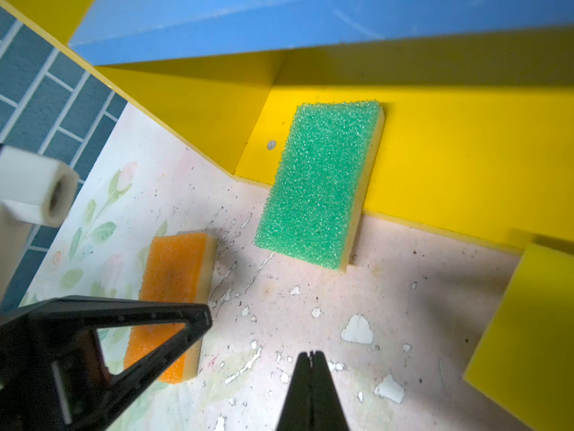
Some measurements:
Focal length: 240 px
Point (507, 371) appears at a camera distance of 10 cm.
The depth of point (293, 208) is 17 cm.
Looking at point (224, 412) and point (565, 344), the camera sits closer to point (565, 344).
